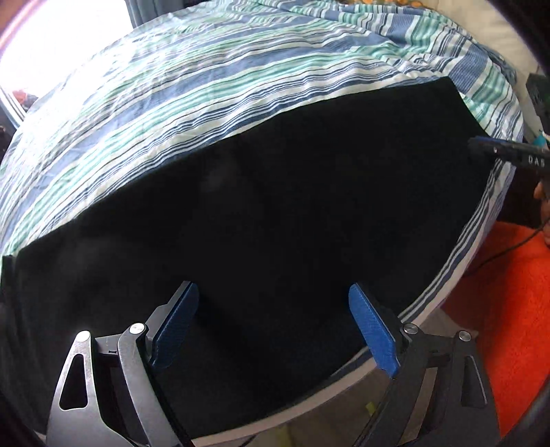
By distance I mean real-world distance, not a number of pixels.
From pixel (171, 117) to pixel (174, 169) it is 9.8 cm.
The z-distance from the camera to pixel (174, 169) is 14.7 cm.
From the lens, pixel (171, 117) is about 19.4 cm away.
Of the two, pixel (297, 207) and pixel (221, 79), the farther is pixel (221, 79).
From the lens, pixel (188, 175) is about 14.5 cm away.
The direct distance between pixel (297, 207) and pixel (188, 175) works out to 8.2 cm.
As the crow flies, pixel (240, 194) to pixel (356, 157) is 8.9 cm.
